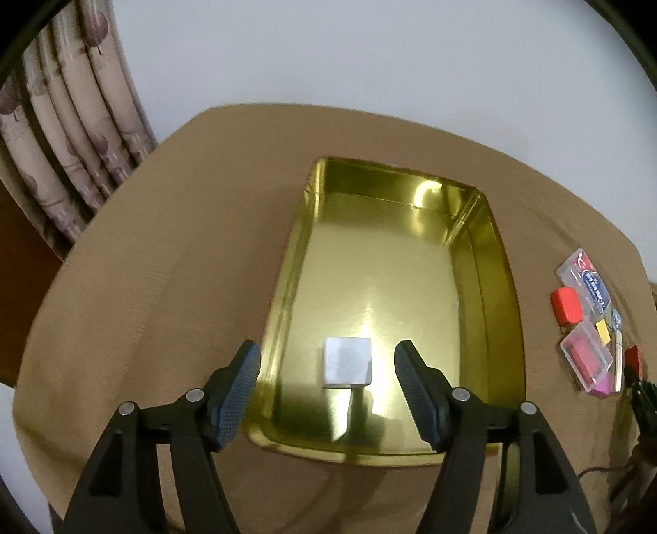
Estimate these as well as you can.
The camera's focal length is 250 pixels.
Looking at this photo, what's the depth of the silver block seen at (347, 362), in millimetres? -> 138
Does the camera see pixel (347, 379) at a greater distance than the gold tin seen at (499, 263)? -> no
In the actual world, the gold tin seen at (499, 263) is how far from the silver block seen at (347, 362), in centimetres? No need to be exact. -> 14
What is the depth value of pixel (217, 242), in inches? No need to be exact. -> 9
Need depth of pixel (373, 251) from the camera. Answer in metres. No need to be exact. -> 0.21
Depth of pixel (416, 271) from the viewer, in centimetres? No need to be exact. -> 20
